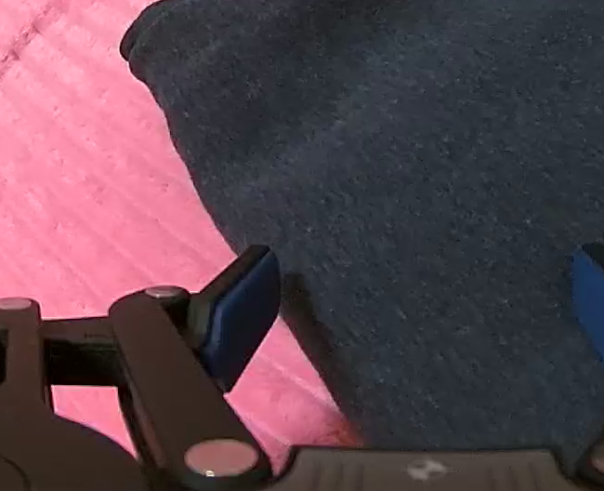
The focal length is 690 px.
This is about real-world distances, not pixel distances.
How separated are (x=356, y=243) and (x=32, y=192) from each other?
6.98 inches

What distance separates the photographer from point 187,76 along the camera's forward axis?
8.08 inches

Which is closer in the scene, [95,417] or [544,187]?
[544,187]

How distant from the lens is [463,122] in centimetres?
17.3

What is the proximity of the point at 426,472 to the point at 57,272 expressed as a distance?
22.3cm

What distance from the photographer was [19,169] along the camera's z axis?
0.30m

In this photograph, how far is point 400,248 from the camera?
0.16m

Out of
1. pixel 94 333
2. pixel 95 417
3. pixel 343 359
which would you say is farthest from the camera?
pixel 95 417

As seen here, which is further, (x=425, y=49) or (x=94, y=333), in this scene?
(x=425, y=49)

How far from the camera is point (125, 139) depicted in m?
0.28

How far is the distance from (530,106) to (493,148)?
0.053 feet

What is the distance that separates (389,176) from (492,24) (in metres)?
0.06

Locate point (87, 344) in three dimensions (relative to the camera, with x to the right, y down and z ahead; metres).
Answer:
(-0.031, 0.015, 0.096)

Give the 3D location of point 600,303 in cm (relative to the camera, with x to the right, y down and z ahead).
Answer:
(5.2, 1.2, 11.5)

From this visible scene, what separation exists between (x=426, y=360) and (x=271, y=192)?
0.06 meters

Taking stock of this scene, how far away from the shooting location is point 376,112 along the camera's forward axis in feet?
0.60

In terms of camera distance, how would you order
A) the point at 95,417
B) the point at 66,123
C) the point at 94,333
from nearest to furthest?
the point at 94,333 → the point at 95,417 → the point at 66,123

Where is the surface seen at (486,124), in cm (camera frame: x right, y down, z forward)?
(4.7, -3.1, 17.1)

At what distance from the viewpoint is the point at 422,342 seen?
152 millimetres

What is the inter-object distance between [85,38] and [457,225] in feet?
0.80

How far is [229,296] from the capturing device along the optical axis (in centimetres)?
11.6

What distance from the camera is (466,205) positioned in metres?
0.16
